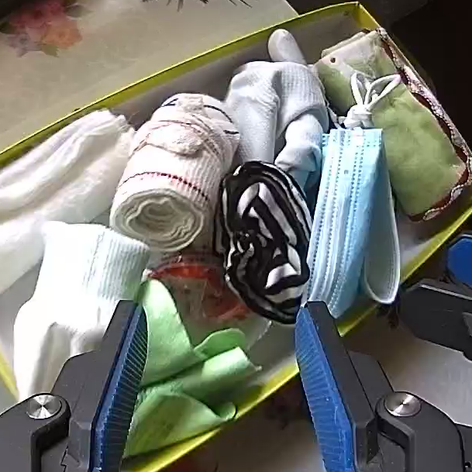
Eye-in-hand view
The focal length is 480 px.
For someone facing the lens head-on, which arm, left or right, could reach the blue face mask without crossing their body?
left
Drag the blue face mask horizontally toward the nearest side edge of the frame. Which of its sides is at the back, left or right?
left
